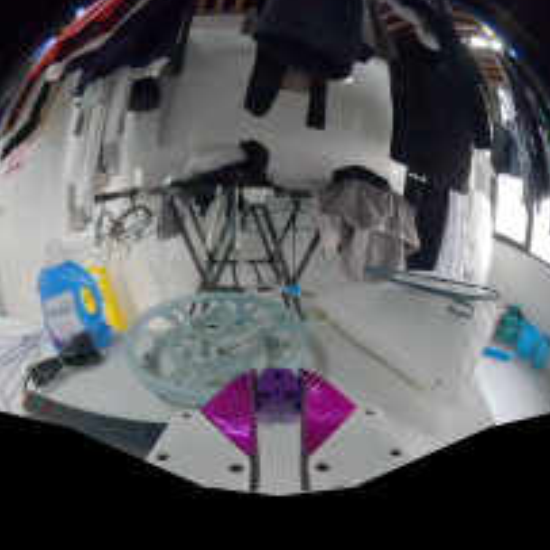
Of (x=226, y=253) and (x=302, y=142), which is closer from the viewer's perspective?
(x=226, y=253)

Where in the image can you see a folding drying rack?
[277,237]

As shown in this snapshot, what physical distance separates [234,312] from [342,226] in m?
0.707

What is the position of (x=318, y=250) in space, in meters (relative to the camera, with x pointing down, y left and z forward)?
(-0.183, -0.322, 1.740)

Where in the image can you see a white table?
[350,377]

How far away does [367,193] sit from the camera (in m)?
0.989

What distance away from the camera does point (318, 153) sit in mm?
1483

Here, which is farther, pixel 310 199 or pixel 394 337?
pixel 310 199

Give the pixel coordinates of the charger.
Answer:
(277, 380)

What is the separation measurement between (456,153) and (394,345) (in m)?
1.140

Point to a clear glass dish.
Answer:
[207, 340]

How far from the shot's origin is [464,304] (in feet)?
1.106

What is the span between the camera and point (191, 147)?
48.50 inches

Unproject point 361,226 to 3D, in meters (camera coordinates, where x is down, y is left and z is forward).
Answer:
(-0.214, -0.375, 0.967)

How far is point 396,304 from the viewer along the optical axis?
390 mm

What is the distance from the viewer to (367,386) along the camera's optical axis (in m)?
0.352

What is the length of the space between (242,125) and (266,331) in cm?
136.9

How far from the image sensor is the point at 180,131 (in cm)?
116.4

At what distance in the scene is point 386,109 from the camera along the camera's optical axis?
143.1cm

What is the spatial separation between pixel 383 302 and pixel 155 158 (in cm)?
142.4
